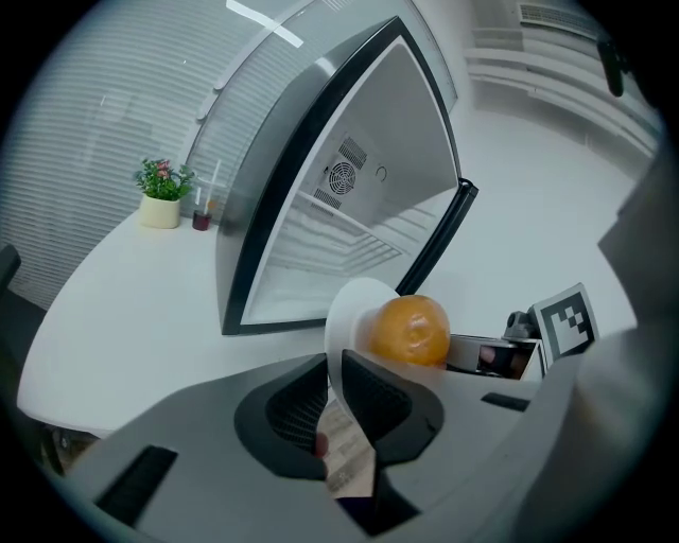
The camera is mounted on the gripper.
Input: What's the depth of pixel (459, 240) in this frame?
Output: about 84.8 centimetres
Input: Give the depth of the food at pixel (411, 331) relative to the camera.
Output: about 11.4 centimetres
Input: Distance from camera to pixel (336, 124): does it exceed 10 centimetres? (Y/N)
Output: Y
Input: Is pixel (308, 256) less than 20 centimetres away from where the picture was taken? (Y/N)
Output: N
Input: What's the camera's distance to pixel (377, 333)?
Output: about 12.2 centimetres
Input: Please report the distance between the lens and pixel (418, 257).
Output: about 40.8 centimetres
